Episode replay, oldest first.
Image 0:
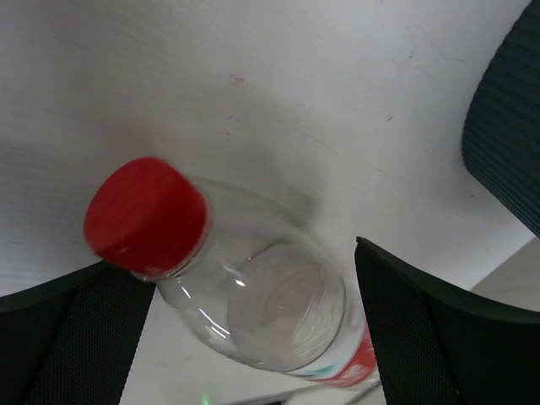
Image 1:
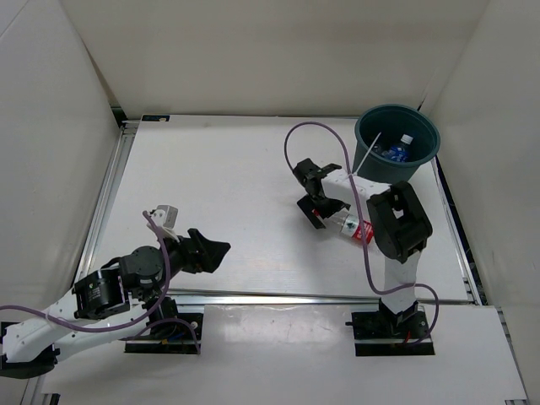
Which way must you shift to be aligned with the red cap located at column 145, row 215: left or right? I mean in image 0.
left
